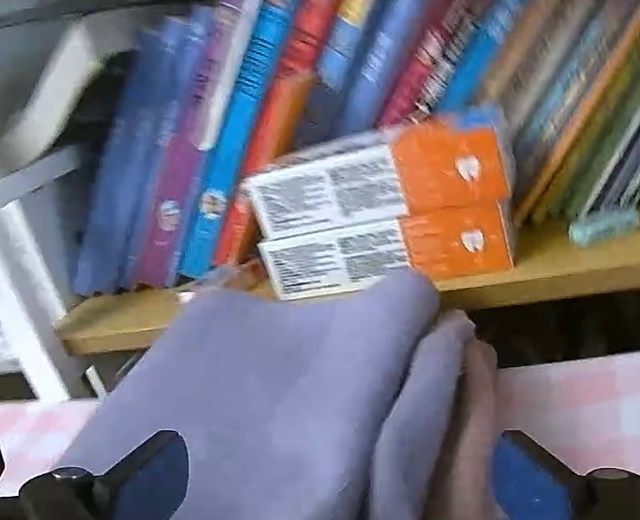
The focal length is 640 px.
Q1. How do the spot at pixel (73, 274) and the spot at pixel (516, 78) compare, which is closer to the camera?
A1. spot at pixel (516, 78)

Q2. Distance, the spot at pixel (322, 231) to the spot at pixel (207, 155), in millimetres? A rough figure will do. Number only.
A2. 118

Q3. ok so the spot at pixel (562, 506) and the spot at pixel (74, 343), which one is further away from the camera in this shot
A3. spot at pixel (74, 343)

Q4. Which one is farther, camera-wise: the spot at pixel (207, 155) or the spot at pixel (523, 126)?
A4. spot at pixel (207, 155)

